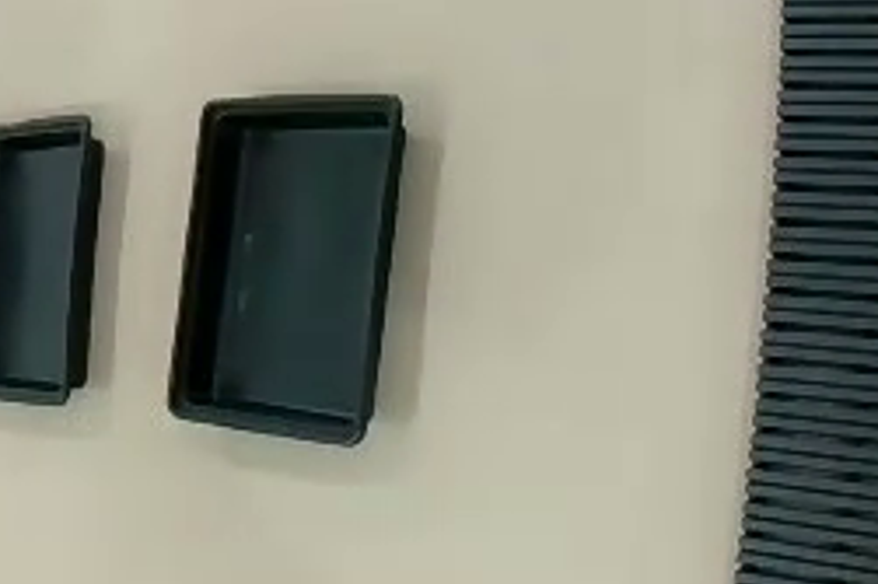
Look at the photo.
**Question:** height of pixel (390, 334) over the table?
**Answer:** around 0.0 cm

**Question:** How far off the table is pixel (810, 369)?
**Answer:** around 1.9 cm

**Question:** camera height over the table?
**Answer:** around 58.0 cm

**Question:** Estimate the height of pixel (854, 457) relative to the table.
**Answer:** around 2.0 cm

